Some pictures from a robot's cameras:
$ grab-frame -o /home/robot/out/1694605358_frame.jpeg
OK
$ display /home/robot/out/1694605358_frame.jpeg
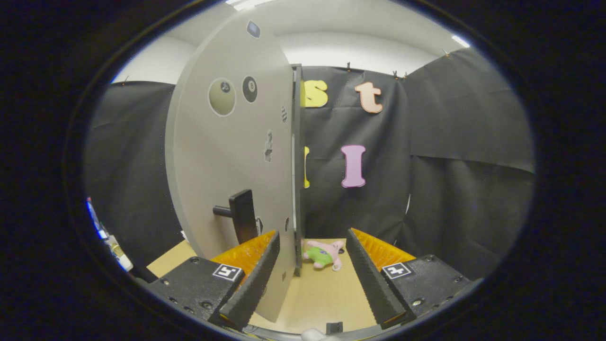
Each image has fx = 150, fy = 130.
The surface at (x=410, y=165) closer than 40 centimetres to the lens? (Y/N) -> N
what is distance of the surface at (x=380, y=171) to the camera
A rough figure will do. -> 89 centimetres
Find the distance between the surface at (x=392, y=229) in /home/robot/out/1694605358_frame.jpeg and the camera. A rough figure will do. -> 94 centimetres
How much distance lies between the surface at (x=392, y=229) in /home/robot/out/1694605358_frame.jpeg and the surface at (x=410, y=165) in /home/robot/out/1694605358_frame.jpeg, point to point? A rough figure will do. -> 53 centimetres
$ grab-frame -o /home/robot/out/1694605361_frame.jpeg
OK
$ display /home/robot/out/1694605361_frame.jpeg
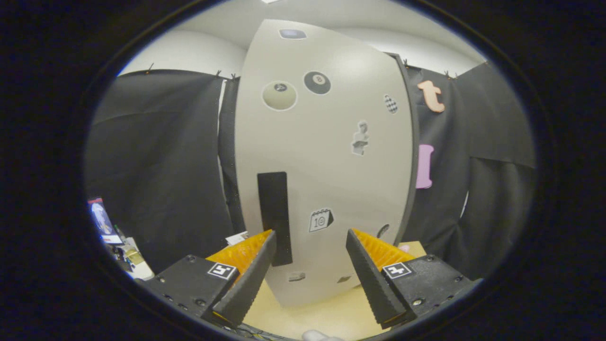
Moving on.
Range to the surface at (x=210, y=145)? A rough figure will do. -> 76 centimetres
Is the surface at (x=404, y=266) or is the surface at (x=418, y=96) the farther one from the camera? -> the surface at (x=418, y=96)
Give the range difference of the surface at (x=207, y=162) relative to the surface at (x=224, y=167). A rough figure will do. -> -16 centimetres
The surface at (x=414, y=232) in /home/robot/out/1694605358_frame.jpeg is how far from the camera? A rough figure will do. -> 77 centimetres
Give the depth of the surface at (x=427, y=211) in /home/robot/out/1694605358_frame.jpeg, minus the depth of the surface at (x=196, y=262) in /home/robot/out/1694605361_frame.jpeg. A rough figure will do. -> 63 centimetres
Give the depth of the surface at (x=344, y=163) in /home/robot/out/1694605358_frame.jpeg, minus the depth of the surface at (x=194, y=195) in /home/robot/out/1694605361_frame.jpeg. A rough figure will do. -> 22 centimetres
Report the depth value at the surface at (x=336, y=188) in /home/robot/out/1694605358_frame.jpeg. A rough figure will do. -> 92 centimetres
